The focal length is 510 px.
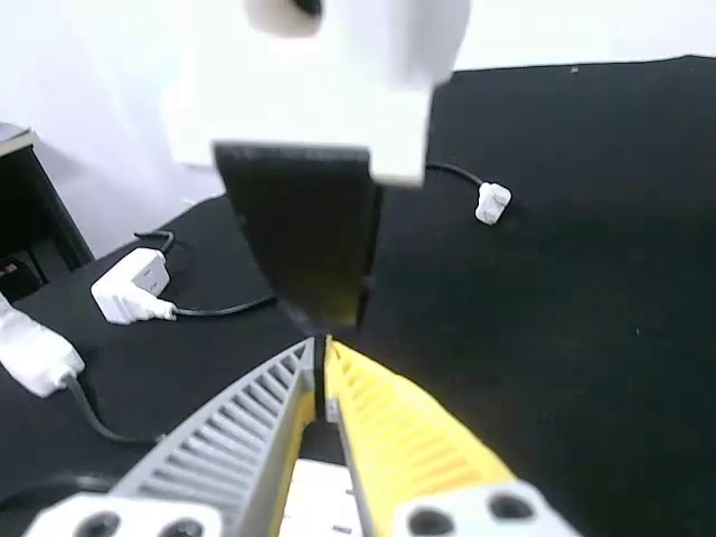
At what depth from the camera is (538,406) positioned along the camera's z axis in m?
0.212

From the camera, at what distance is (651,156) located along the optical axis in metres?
0.366

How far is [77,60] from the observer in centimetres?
118.5

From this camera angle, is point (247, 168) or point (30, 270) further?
point (30, 270)

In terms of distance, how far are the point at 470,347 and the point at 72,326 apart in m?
0.262

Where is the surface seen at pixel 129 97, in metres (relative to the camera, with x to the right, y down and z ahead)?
(-0.518, -0.394, 1.225)

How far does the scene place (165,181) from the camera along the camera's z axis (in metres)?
1.333

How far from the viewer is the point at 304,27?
0.064 metres

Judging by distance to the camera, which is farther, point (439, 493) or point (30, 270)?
point (30, 270)

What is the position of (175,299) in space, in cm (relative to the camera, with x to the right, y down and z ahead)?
(-11.3, 2.5, 33.8)

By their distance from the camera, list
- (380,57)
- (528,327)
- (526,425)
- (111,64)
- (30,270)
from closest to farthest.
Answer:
(380,57)
(526,425)
(528,327)
(111,64)
(30,270)

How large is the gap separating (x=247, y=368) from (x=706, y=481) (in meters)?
0.202

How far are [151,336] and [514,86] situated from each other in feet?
1.471

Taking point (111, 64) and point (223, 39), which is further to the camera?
point (111, 64)

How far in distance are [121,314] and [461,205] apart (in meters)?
0.243

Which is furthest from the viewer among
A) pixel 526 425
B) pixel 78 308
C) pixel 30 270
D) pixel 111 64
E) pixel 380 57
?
pixel 30 270

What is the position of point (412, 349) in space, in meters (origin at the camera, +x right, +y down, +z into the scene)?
(0.034, 0.044, 0.257)

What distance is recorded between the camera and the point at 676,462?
179 millimetres

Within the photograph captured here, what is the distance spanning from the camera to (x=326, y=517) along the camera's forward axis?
0.173 m

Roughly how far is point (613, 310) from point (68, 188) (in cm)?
140.7

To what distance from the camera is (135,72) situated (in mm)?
1189

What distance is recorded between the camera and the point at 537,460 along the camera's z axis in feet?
0.631

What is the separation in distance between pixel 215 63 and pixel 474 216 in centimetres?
30.7
